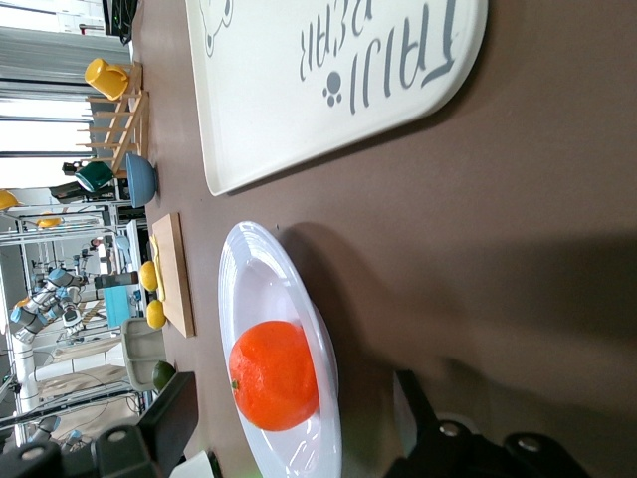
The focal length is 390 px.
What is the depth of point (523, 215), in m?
0.136
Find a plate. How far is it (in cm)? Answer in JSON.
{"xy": [262, 289], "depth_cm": 33.1}
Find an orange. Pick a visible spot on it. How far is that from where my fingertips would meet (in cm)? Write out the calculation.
Where the fingertips would meet: pixel (295, 380), depth ≈ 16.4 cm
Orange: pixel (275, 390), depth ≈ 23.8 cm
Forward = object depth - fingertip depth = 23.8 - 16.4 = 7.4 cm
Right of the fingertips ≈ -1.8 cm
Down from the fingertips ≈ 3.3 cm
Distance = √(forward² + right² + down²) = √(7.4² + (-1.8)² + 3.3²) = 8.3 cm
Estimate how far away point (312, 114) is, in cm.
24.8
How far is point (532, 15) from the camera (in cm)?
12.5
